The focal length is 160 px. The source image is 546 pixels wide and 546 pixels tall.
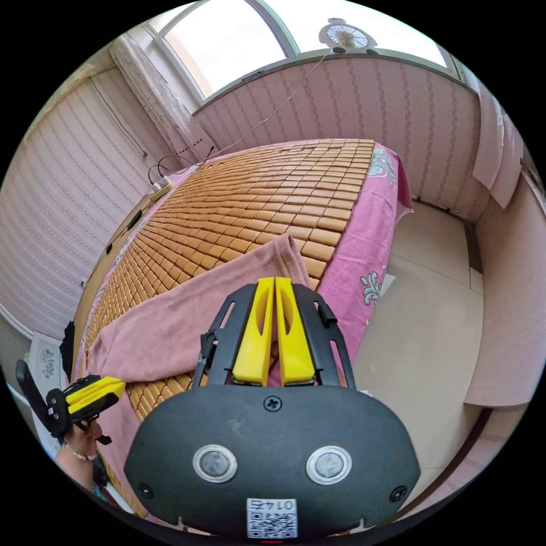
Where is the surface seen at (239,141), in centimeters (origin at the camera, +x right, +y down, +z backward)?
(-30.2, -118.7, -107.0)

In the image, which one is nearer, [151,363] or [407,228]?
[151,363]

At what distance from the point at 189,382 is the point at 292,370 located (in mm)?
184

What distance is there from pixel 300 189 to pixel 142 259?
509mm

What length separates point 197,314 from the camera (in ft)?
0.667

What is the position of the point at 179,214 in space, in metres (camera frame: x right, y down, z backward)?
(-0.320, -0.215, -0.458)

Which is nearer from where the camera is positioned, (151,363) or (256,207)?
(151,363)

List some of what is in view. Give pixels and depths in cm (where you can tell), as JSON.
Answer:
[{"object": "pink bedsheet", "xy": [363, 251], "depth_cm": 19.1}, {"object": "tiled floor", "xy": [431, 319]}]

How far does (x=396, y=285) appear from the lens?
62.4 centimetres

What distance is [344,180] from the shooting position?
0.839 feet

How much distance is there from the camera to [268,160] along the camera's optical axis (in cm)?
42.7

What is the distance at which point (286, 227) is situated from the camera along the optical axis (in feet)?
0.805

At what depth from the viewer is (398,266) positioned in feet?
2.163

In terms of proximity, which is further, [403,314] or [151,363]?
[403,314]

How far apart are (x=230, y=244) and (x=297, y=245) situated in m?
0.123

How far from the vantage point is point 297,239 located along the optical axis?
22.5cm

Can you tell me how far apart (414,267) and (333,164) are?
69.4 cm

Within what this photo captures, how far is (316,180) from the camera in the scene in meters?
0.285
